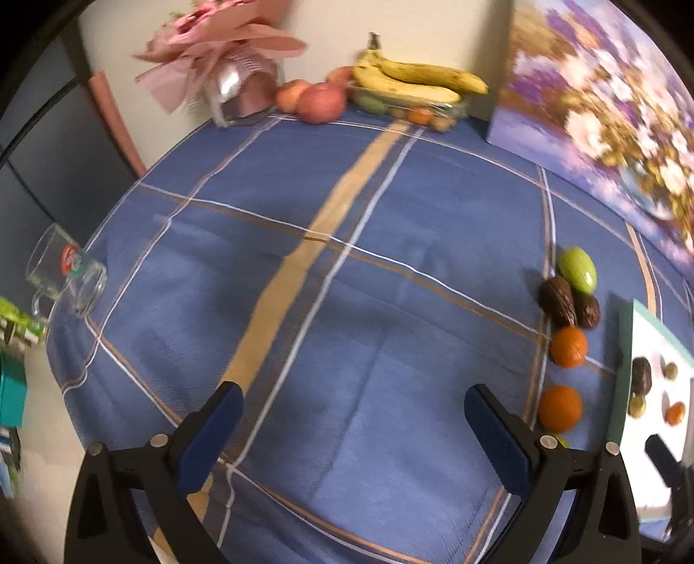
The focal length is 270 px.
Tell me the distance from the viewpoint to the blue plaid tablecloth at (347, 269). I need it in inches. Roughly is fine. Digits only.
9
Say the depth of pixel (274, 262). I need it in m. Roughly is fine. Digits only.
0.23
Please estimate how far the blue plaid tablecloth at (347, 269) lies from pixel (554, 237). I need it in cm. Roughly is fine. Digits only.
24
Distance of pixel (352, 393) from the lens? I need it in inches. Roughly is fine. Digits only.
7
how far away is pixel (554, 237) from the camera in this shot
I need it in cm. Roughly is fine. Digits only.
23
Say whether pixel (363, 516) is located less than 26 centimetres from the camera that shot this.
Yes
